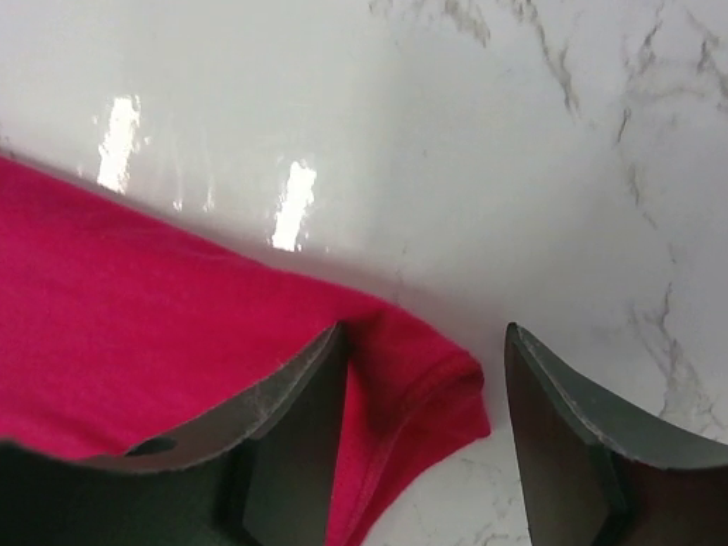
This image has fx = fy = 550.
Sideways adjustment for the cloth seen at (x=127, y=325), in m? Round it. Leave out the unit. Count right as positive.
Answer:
-0.09
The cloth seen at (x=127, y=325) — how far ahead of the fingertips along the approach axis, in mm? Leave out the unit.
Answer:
16
